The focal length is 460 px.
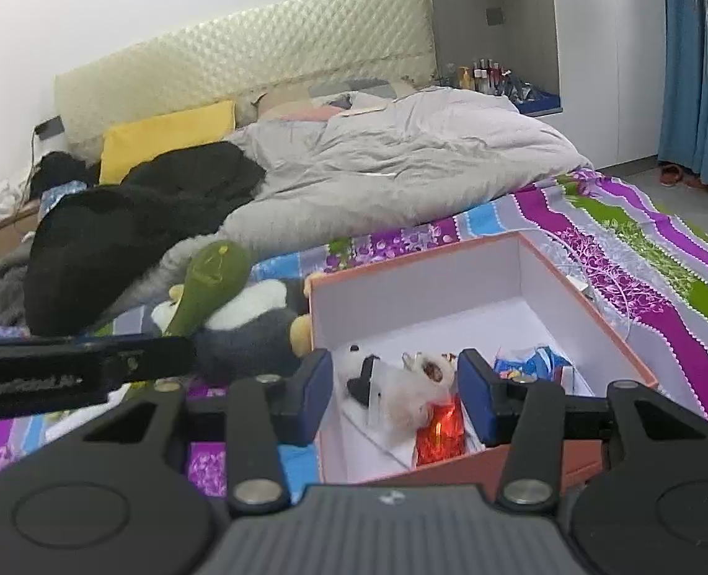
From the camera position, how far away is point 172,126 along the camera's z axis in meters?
1.830

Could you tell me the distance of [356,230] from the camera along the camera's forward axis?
88.3 centimetres

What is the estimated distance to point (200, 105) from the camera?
6.325 ft

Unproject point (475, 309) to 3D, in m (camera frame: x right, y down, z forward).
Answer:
(0.185, 0.035, 0.686)

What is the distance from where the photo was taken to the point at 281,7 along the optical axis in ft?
5.841

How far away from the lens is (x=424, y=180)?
97.2cm

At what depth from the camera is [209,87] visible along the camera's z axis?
1.898 metres

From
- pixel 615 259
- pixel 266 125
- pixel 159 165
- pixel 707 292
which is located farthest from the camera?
pixel 266 125

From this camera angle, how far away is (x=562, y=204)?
0.878 metres

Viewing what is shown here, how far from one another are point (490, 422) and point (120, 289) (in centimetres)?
88.8

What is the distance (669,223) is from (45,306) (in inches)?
49.08

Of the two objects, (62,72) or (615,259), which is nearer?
(615,259)

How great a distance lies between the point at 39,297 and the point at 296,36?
5.325ft

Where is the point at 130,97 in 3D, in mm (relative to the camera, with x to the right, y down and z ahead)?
(-1059, -853, 1831)

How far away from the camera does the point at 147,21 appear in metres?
1.736

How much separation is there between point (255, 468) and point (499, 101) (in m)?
1.611

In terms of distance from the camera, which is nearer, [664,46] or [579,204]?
[579,204]

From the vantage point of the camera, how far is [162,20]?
1.749 m

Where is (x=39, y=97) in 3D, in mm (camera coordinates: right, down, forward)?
(-1609, -902, 1774)

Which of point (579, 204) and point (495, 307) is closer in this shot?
point (495, 307)

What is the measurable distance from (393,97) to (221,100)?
0.834 m

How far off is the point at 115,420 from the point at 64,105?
2.352 meters

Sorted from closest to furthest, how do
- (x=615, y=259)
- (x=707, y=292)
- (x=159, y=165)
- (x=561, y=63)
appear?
(x=707, y=292) < (x=615, y=259) < (x=159, y=165) < (x=561, y=63)
